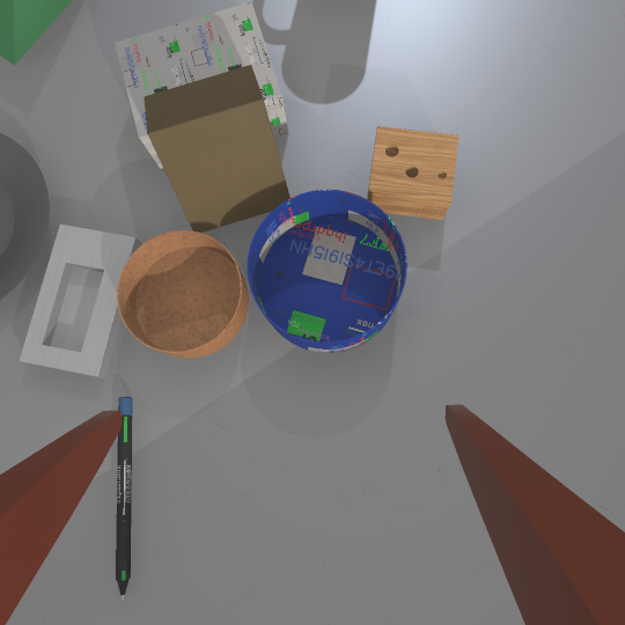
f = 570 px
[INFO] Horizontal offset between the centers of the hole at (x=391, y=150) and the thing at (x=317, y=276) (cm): 10.2
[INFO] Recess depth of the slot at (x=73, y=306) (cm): 1.2
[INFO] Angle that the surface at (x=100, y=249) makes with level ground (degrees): 0
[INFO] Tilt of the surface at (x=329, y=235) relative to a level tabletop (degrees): 0
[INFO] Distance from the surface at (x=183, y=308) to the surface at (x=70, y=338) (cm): 9.0
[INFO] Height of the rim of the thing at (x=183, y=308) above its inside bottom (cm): 3.2
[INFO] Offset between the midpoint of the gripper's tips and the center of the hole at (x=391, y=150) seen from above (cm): 20.5
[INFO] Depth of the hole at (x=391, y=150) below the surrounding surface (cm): 0.7
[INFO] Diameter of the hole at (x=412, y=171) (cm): 0.9
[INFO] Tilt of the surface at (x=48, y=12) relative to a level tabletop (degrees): 90
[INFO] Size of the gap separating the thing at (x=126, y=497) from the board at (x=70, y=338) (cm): 2.0
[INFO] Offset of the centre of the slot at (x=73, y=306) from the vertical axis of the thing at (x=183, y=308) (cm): 8.6
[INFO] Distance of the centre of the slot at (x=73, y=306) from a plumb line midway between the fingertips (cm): 20.6
